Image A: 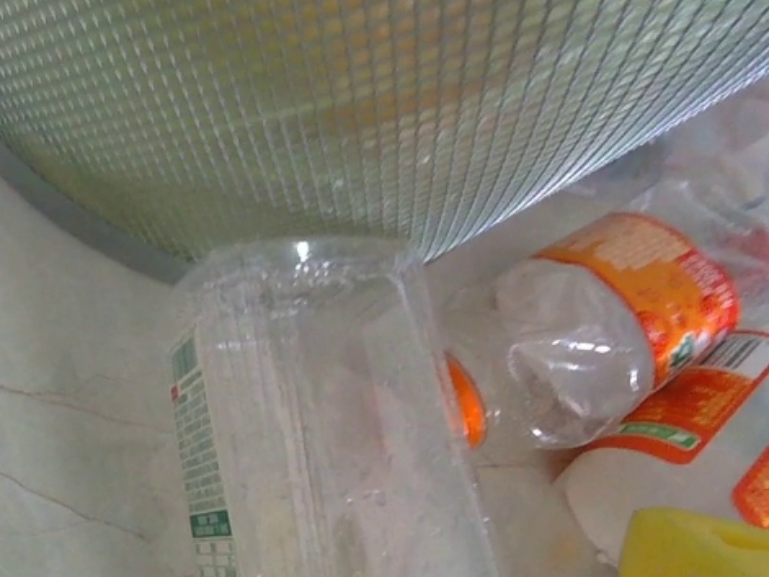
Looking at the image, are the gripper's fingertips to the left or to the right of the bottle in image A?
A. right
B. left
B
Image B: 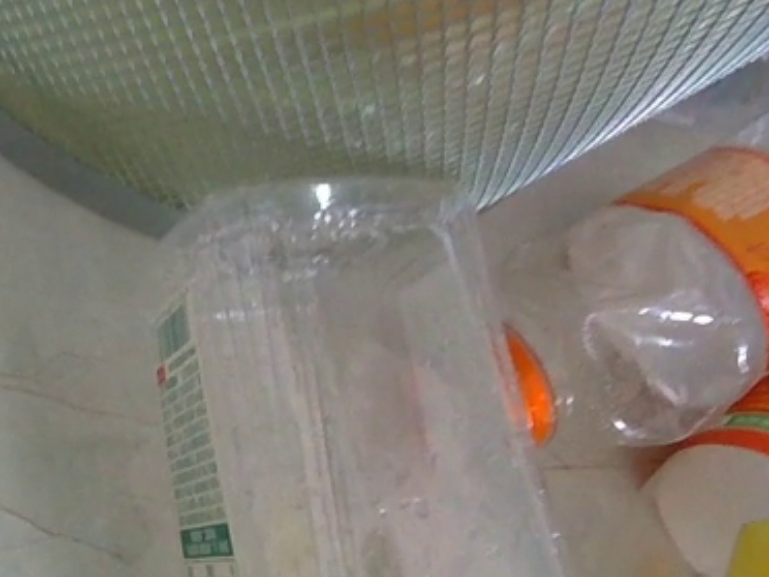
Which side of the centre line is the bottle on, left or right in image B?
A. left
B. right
B
